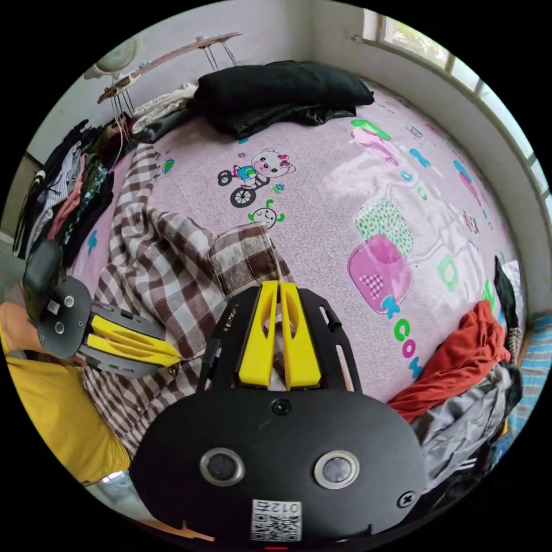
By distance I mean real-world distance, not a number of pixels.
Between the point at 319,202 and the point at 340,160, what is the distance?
0.468 ft

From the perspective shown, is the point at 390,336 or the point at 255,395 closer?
the point at 255,395

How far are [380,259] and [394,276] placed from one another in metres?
0.04

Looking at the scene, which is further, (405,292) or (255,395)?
(405,292)

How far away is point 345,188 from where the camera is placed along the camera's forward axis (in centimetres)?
26.7

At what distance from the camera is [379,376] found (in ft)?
0.70

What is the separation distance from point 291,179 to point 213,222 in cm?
17.0

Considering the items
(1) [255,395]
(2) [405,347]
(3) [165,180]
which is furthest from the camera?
(3) [165,180]

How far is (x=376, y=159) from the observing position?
0.913 feet

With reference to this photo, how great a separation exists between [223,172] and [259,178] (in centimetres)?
8.4

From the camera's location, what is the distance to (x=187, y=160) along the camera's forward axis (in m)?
0.31

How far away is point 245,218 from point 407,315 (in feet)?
1.11

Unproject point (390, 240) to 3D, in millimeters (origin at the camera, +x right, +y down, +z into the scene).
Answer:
(212, -74, 247)

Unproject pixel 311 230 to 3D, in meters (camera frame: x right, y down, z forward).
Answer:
(0.059, -0.083, 0.256)

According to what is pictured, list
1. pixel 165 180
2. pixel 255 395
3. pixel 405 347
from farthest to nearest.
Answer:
pixel 165 180
pixel 405 347
pixel 255 395

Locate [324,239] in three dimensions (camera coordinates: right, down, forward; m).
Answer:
(0.081, -0.068, 0.253)

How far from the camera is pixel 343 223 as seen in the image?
0.839 feet

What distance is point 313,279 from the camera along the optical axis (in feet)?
0.80

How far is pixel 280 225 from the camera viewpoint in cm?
26.1

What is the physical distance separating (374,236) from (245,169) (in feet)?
0.94

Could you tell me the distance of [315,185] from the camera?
10.64 inches

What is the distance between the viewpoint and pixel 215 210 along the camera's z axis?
27.4 cm
